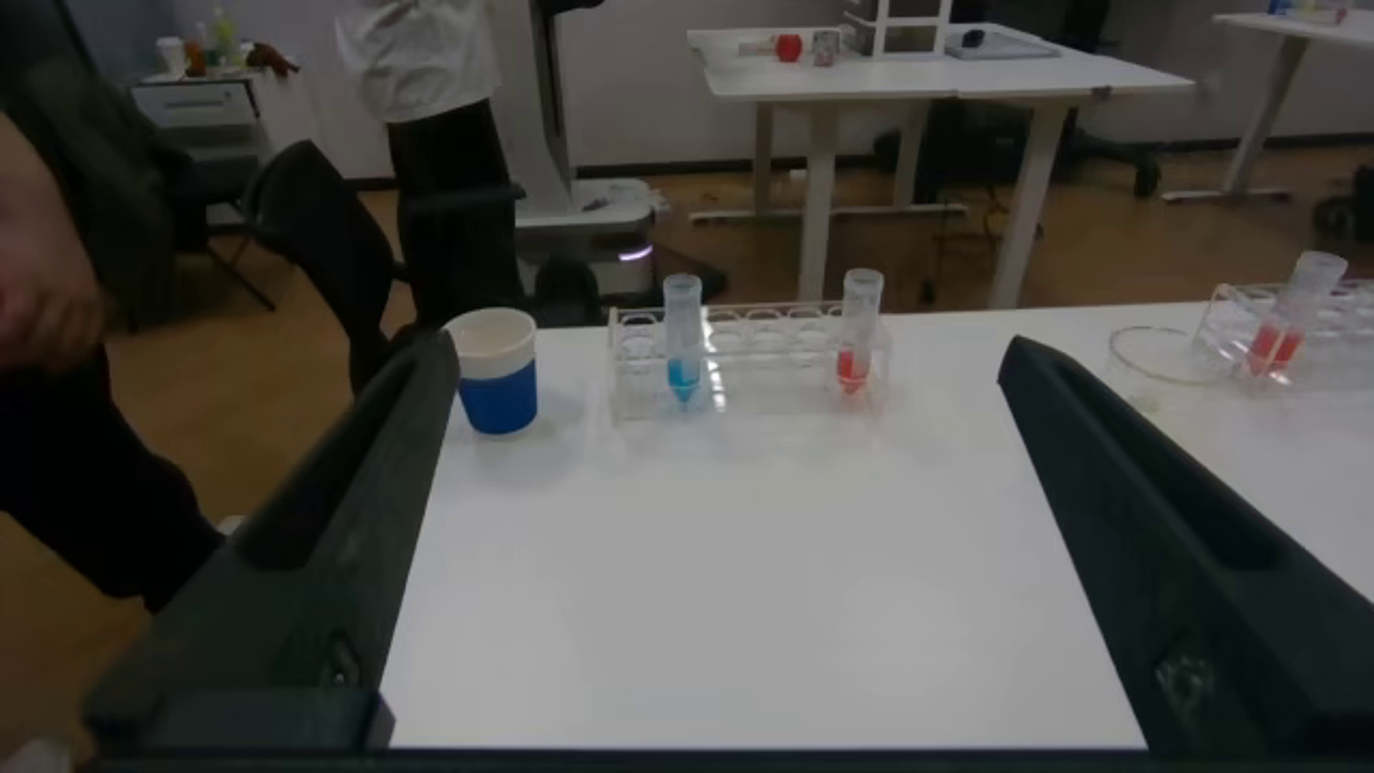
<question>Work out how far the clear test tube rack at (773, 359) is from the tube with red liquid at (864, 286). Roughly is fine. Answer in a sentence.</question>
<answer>My estimate is 11 cm.</answer>
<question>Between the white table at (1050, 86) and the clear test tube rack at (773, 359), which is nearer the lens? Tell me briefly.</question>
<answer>The clear test tube rack.</answer>
